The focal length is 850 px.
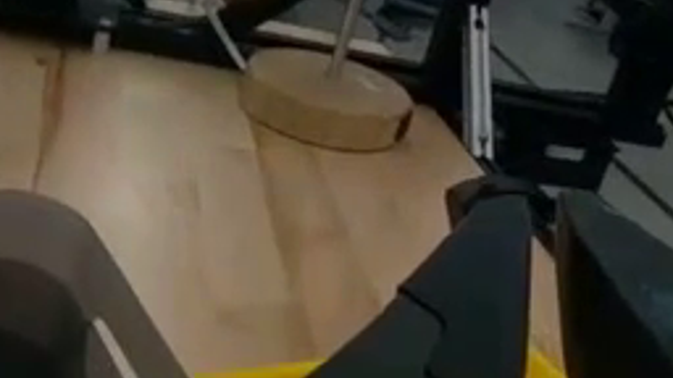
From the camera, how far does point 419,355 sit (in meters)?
0.066

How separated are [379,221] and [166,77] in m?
0.239

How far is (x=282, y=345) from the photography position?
16.95 inches

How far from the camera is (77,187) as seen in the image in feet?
1.683

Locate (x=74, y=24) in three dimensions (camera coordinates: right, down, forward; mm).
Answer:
(-206, -133, 710)

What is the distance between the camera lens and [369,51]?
0.809 metres

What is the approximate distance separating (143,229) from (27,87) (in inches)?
7.40

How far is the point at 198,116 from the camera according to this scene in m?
0.652

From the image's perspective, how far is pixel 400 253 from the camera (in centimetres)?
54.3

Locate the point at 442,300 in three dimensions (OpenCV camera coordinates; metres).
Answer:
(0.009, 0.010, 0.074)

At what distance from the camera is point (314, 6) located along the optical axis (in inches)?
31.12

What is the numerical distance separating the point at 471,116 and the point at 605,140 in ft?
0.661

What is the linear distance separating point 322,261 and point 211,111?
0.203 meters

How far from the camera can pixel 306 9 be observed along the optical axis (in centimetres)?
80.0

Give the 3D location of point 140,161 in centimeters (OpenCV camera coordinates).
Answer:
(-12.0, -1.9, 56.3)

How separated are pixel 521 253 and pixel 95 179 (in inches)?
18.52

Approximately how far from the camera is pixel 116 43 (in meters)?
0.727

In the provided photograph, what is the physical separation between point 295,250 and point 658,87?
1.667 ft
